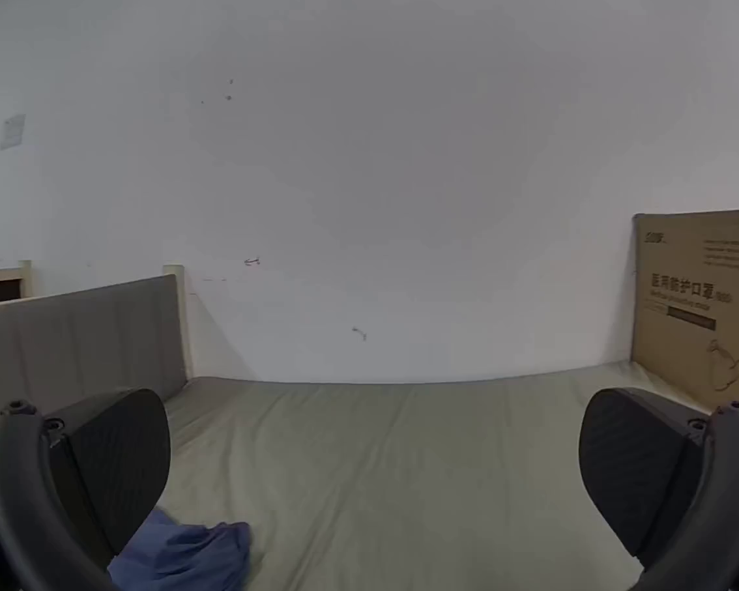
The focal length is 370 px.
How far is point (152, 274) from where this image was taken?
1.166 meters

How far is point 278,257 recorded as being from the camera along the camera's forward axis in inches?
44.22

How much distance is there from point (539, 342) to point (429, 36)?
3.438 feet

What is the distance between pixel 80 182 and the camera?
113.0 cm

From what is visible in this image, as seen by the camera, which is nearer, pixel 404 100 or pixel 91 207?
pixel 404 100

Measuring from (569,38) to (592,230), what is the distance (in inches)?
26.12

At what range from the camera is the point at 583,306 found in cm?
108.8

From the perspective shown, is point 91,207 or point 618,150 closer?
point 618,150

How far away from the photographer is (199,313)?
1176 millimetres

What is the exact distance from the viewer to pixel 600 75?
933 millimetres

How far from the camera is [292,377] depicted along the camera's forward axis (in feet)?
3.884

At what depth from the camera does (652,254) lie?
3.131 feet

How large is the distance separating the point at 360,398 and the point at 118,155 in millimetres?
1198

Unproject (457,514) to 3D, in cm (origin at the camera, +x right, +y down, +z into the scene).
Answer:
(14.3, 37.8, 56.0)

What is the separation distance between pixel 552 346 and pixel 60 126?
6.856 ft

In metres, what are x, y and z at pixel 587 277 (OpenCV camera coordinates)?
(0.703, -0.032, 1.072)

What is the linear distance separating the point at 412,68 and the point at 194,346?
1.173 metres

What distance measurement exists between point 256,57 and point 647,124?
138.4 cm

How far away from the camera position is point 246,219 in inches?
43.71

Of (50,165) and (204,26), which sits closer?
(204,26)

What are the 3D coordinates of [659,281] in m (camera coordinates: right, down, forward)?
(0.891, 0.001, 0.922)
